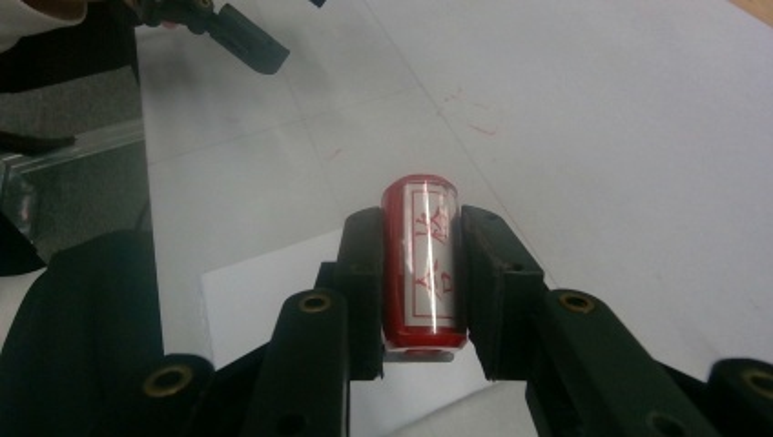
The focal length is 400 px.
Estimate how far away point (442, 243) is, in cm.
9.6
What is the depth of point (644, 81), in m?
0.294
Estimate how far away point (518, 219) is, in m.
0.231
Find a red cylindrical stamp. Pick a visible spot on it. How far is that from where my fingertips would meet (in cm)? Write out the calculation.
Where the fingertips would meet: pixel (416, 248), depth ≈ 11.2 cm
Red cylindrical stamp: pixel (425, 330), depth ≈ 8.8 cm
Forward = object depth - fingertip depth = 8.8 - 11.2 = -2.4 cm
Right of the fingertips ≈ 0.0 cm
Down from the fingertips ≈ 1.6 cm
Straight-line distance = √(forward² + right² + down²) = √((-2.4)² + 0.0² + 1.6²) = 2.9 cm
